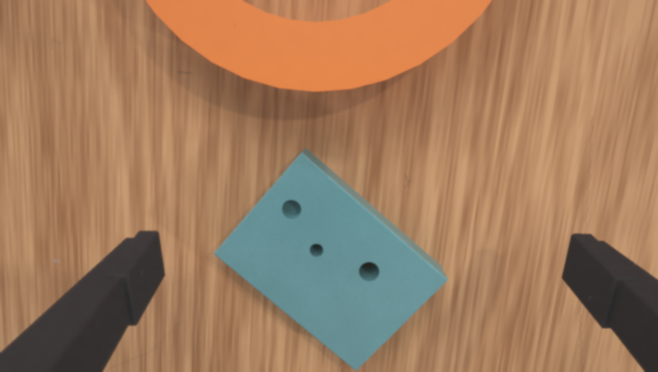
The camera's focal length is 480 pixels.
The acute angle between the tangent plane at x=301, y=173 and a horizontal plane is 0 degrees.
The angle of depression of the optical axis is 78 degrees.
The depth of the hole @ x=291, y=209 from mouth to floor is 5 millimetres.
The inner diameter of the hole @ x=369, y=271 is 6 millimetres.
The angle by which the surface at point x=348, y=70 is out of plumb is 90 degrees.
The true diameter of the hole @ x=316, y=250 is 4 millimetres.
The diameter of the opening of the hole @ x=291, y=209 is 6 millimetres.
